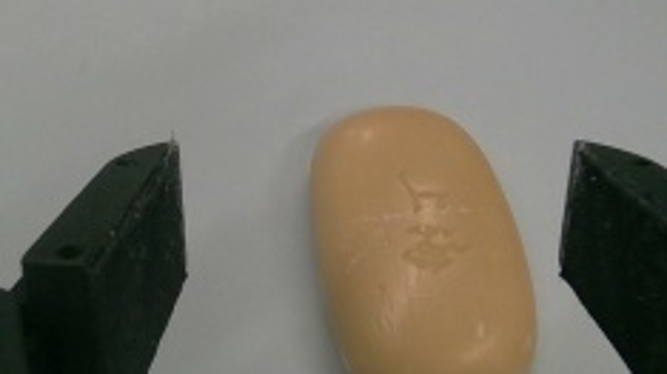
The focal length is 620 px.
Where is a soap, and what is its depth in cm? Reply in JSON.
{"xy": [423, 261], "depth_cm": 16.1}
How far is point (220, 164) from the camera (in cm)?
20.2
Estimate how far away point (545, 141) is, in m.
0.217
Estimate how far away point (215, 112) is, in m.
0.213
